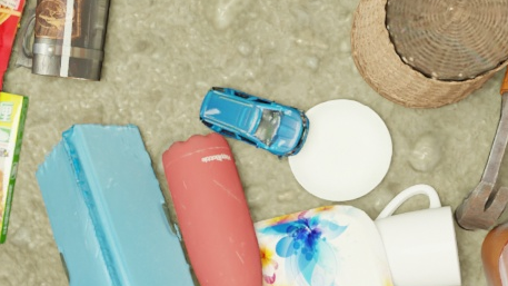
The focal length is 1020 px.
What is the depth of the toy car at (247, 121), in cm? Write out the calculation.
Opposite edges: (201, 103), (305, 138)
Real size ≈ 11.3 cm
Apparent size = √((305 − 201)² + (138 − 103)²) = 110 px
Distance from the camera = focal length × real size ÷ apparent size = 1020 × 11.3 ÷ 110 = 104.8 cm
